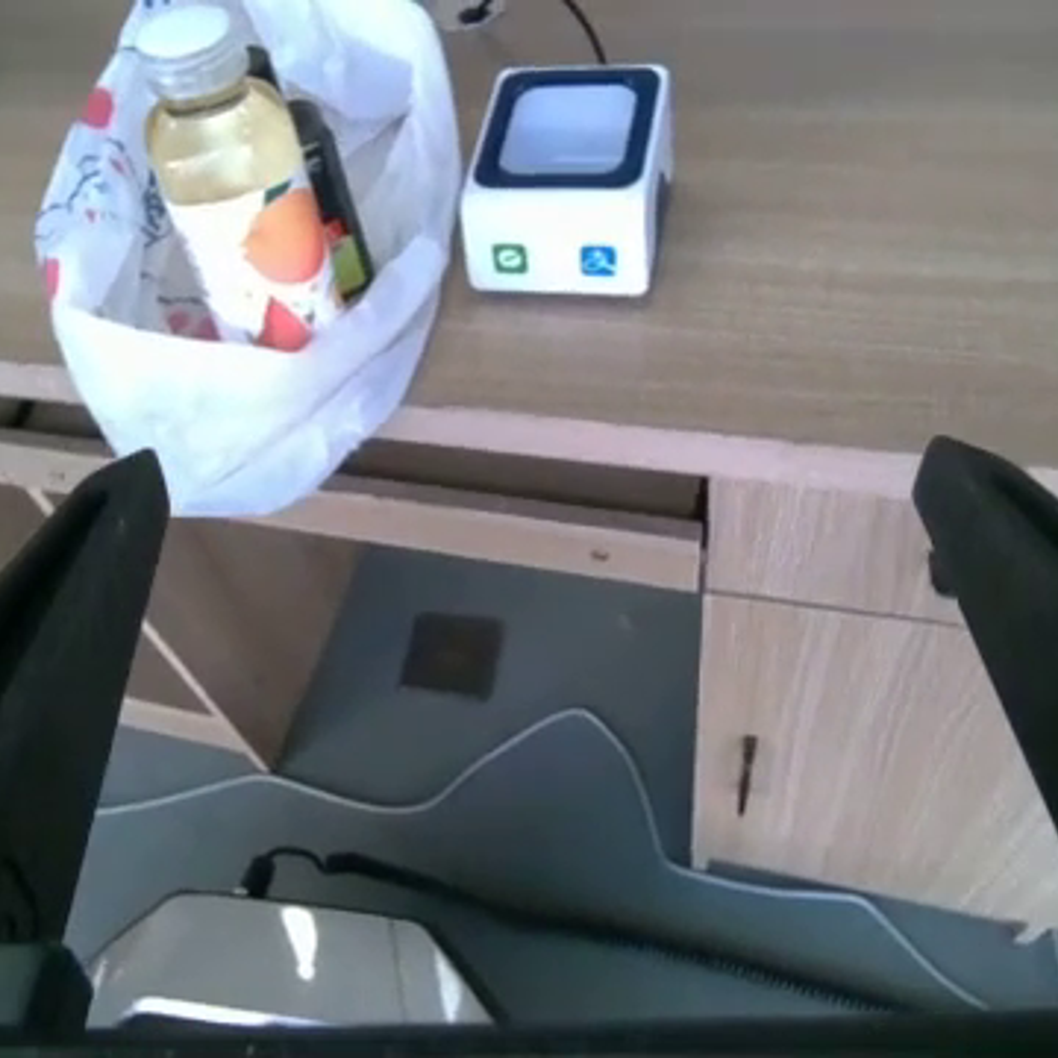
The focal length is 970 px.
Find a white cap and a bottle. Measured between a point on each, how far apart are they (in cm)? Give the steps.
White cap: at (192, 54), depth ≈ 35.5 cm
Bottle: at (218, 127), depth ≈ 37.5 cm
Difference across the image ≈ 2.0 cm
Depth difference = 37.5 - 35.5 = 2.0 cm
Straight-line distance = √(difference across the image² + depth difference²) = √(2.0² + 2.0²) = 2.8 cm
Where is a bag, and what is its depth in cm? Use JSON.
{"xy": [251, 415], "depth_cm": 43.9}
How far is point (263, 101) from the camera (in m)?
0.378
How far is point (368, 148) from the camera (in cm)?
62.2
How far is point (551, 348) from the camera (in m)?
0.484
